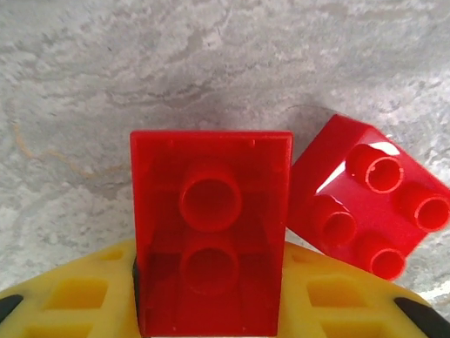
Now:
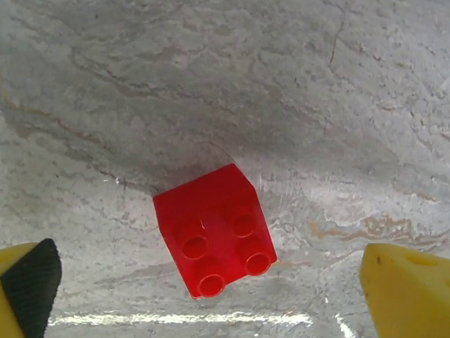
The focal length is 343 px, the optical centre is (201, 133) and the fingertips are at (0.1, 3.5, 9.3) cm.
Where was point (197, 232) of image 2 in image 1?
[331, 210]
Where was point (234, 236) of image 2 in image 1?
[380, 194]
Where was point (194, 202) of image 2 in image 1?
[311, 178]
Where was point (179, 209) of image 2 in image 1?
[299, 194]
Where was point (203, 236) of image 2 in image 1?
[341, 211]
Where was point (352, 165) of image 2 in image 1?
out of view
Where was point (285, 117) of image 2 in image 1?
[367, 27]
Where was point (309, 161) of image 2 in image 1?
[431, 61]
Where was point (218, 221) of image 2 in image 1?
[351, 186]
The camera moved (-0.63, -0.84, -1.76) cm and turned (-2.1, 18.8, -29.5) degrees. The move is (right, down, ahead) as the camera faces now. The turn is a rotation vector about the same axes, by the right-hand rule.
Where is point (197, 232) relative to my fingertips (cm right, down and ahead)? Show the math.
In image 1: (331, 210)
Lens distortion: small
Without the rotation = (331, 210) rotated by (2.1, -18.8, 29.5) degrees = (169, 217)
Shift in x = 169 - 197 = -28 px
Pixels from centre = 169 - 201 = -32 px
Depth = (focal length * move right - pixels from centre * move ahead) / shift = (343 * (-0.63) - (-32) * (-1.76)) / (-28) = (-216.09 - 56.32) / (-28) = -272.41 / (-28) = 9.7 cm
Right of the camera = (x - centre x) * depth / focal length = (197 - 201) * 9.7 / 343 = -0.1 cm
Down from the camera = (y - centre y) * depth / focal length = (232 - 133) * 9.7 / 343 = 2.8 cm
Offset = (right, down, depth) - fingertips = (-0.1, 2.8, 9.7) - (0.1, 3.5, 9.3) = (-0.2, -0.7, 0.4) cm
Between the fingers? maybe
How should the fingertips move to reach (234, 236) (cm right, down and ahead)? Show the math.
In image 1: (380, 194)
Lens distortion: small
Without the rotation = (380, 194) rotated by (2.1, -18.8, 29.5) degrees = (214, 222)
Shift in x = 214 - 234 = -20 px
Pixels from centre = 214 - 201 = 13 px
Depth = (focal length * move right - pixels from centre * move ahead) / shift = (343 * (-0.63) - 13 * (-1.76)) / (-20) = (-216.09 - (-22.88)) / (-20) = -193.21 / (-20) = 9.7 cm
Right of the camera = (x - centre x) * depth / focal length = (234 - 201) * 9.7 / 343 = 0.9 cm
Down from the camera = (y - centre y) * depth / focal length = (236 - 133) * 9.7 / 343 = 2.9 cm
Offset = (right, down, depth) - fingertips = (0.9, 2.9, 9.7) - (0.1, 3.5, 9.3) = (0.8, -0.6, 0.4) cm
Between the fingers? maybe
